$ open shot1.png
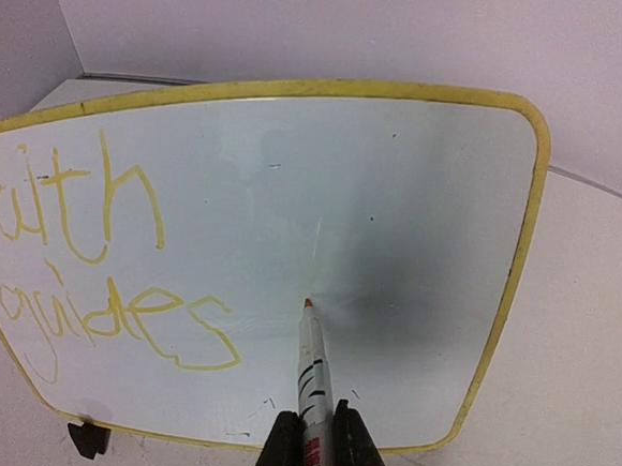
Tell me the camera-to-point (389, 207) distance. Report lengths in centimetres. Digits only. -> 14
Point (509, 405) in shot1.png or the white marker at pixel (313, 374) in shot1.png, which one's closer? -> white marker at pixel (313, 374) in shot1.png
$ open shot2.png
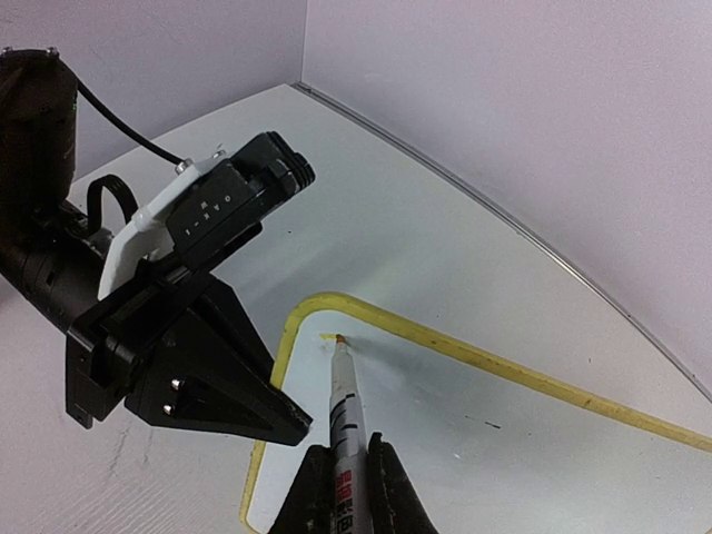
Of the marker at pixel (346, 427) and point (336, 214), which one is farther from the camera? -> point (336, 214)
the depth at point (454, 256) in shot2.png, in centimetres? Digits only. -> 44
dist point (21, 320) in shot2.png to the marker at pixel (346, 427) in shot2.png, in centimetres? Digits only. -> 42
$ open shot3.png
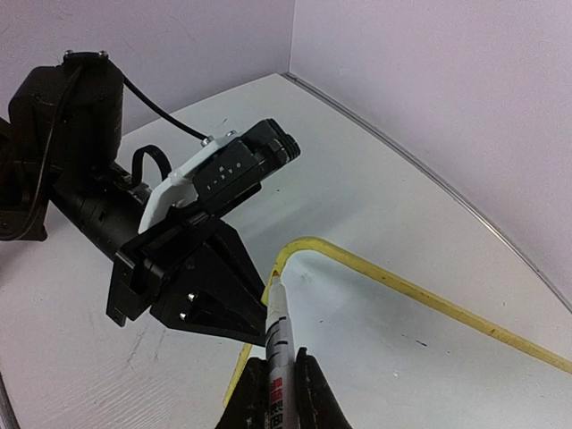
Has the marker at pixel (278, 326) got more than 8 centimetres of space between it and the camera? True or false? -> True
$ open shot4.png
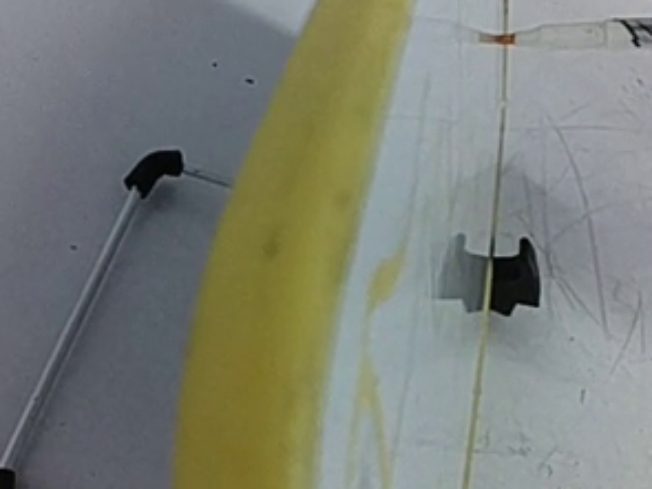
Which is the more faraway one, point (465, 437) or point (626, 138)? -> point (626, 138)
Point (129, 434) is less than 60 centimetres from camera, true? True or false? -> True
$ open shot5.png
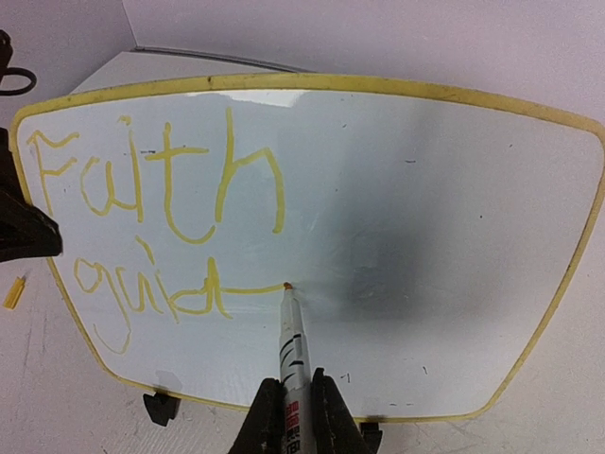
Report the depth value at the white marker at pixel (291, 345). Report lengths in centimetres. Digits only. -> 11
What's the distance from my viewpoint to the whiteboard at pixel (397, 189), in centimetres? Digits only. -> 12
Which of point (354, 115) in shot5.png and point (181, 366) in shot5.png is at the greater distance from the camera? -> point (181, 366) in shot5.png
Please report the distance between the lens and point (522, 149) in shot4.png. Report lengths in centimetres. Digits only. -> 39
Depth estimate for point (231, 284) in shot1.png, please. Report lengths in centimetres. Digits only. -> 16
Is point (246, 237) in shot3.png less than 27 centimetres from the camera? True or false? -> False
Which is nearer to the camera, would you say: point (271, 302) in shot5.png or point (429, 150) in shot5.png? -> point (429, 150) in shot5.png
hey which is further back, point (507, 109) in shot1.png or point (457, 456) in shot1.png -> point (457, 456) in shot1.png
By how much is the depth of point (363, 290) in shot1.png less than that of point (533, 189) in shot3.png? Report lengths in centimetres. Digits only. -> 21
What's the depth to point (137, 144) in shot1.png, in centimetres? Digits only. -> 13
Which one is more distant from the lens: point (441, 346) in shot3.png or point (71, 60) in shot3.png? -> point (441, 346) in shot3.png
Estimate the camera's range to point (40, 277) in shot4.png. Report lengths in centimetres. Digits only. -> 26
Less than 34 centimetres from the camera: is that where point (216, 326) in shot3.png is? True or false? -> True
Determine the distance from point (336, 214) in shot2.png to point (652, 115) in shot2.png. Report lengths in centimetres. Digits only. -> 39
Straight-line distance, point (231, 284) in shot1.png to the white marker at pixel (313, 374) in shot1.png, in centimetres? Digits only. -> 7
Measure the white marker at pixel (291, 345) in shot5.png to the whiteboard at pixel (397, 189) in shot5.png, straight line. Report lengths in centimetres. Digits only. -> 7
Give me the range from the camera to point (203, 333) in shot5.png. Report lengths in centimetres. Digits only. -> 18
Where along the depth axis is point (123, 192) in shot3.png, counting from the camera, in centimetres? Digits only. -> 18
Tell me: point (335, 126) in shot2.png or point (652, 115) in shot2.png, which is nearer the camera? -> point (652, 115) in shot2.png
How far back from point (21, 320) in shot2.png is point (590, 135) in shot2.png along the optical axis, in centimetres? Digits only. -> 6
